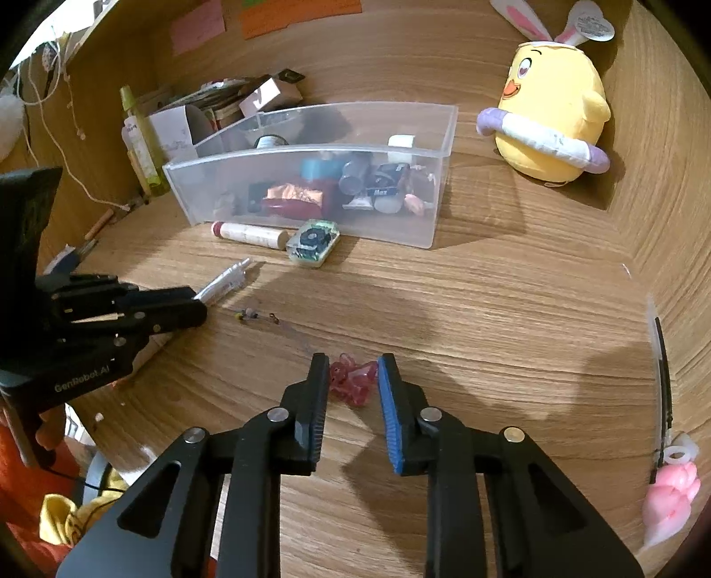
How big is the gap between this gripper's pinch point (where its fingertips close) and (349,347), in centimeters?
1.8

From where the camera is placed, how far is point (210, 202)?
231mm

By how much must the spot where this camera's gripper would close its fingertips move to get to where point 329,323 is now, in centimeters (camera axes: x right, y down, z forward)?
(-1.3, -2.1, 2.7)

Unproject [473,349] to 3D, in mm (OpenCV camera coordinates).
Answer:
(65, 28, 132)

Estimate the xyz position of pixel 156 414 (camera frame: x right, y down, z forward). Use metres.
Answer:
(-0.117, 0.072, 0.124)

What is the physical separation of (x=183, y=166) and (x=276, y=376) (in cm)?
20.5

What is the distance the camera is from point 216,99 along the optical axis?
0.293m

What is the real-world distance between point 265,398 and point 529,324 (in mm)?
153

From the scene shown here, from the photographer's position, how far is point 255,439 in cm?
6.2

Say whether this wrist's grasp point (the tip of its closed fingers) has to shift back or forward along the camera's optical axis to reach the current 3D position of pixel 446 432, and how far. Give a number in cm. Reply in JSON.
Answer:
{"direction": "back", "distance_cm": 6.5}

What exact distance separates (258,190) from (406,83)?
0.293 metres

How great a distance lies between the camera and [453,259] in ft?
0.582

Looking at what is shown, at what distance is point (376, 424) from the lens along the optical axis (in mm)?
114

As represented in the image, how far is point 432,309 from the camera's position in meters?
0.153

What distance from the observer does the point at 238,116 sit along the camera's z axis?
33.9 centimetres

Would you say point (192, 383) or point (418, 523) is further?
point (192, 383)

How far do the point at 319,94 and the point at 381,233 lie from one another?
331mm

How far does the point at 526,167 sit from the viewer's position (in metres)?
0.223

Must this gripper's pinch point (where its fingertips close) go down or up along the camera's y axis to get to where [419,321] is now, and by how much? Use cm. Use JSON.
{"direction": "up", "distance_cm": 2.2}

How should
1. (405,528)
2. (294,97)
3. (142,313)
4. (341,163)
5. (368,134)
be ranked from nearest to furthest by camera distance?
(405,528)
(142,313)
(341,163)
(368,134)
(294,97)

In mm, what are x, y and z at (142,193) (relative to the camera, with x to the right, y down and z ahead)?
(-396, -194, 386)

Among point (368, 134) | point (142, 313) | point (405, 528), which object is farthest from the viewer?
point (368, 134)

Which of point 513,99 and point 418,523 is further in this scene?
point 513,99

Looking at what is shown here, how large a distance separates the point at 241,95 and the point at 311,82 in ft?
0.371

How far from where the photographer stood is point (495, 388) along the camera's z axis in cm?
11.6

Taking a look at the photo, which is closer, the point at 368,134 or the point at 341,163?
the point at 341,163

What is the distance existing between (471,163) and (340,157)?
8.29 inches
